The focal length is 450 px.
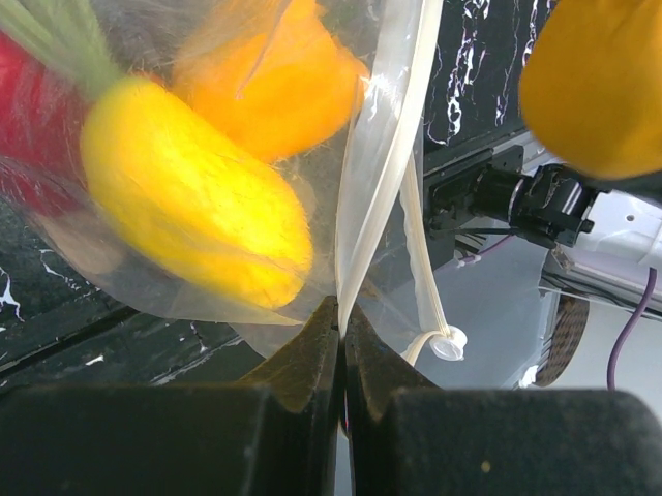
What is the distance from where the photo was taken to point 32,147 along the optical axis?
0.706 feet

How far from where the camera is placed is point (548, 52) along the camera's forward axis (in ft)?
0.379

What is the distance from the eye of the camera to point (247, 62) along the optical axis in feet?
0.624

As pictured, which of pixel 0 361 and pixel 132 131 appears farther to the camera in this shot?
pixel 0 361

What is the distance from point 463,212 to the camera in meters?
0.560

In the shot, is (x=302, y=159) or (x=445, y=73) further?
(x=445, y=73)

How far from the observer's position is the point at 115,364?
13.14 inches

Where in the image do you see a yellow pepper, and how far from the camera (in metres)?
(191,202), 0.171 metres

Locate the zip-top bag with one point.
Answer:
(373,124)

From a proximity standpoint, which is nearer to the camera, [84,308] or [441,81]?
[84,308]

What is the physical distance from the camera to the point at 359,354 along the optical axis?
0.309 feet

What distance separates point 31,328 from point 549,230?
0.472 metres

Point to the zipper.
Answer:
[421,249]

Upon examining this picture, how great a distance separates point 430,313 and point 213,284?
0.096m

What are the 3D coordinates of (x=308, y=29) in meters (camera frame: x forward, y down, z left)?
(0.183, -0.089, 0.009)

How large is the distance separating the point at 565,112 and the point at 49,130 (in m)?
0.214

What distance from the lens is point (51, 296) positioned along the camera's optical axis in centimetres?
29.1

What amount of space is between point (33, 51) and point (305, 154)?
12.7cm

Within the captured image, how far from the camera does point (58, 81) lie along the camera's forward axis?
0.202 metres

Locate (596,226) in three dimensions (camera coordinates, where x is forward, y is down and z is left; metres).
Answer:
(0.462, -0.023, -0.283)
